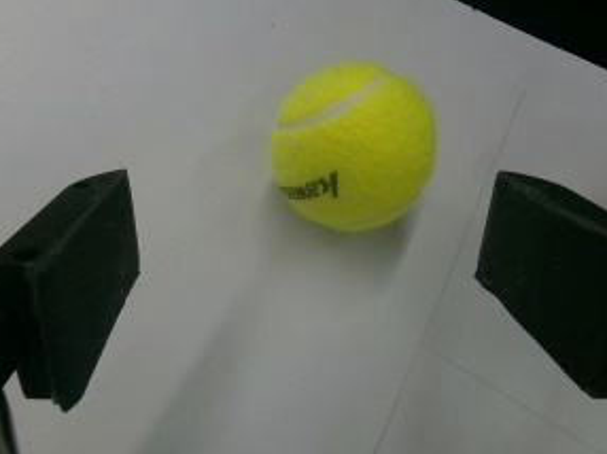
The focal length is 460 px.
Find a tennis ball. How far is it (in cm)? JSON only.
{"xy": [353, 136], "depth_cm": 15.8}
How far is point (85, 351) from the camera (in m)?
0.083
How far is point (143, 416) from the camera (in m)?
0.156
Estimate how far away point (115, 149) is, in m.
0.211
